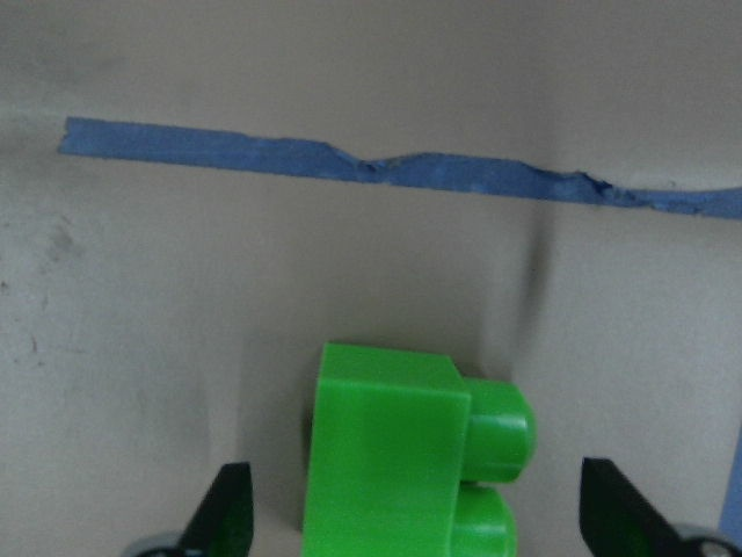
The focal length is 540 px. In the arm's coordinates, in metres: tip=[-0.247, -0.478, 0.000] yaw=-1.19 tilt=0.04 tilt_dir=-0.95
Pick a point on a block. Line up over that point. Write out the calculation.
Block: at (394, 454)
Spot straight below the gripper: (413, 472)
Error right in the image ≈ -0.007 m
Error up in the image ≈ 0.018 m
Image right, in the arm's axes = (cos(yaw), sin(yaw)) = (cos(-1.19), sin(-1.19)) = (0.372, -0.928)
Image up, in the arm's axes = (-sin(yaw), cos(yaw)) = (0.928, 0.372)
Move = error right × image right + error up × image up = -0.007 × (0.372, -0.928) + 0.018 × (0.928, 0.372) = (0.014, 0.013) m
New position = tip + move = (-0.247, -0.478) + (0.014, 0.013) = (-0.233, -0.465) m
Length of the move = √(0.014² + 0.013²) = 0.019 m
Lined up before the move (within 0.02 m)? 0.019 < 0.02, so yes
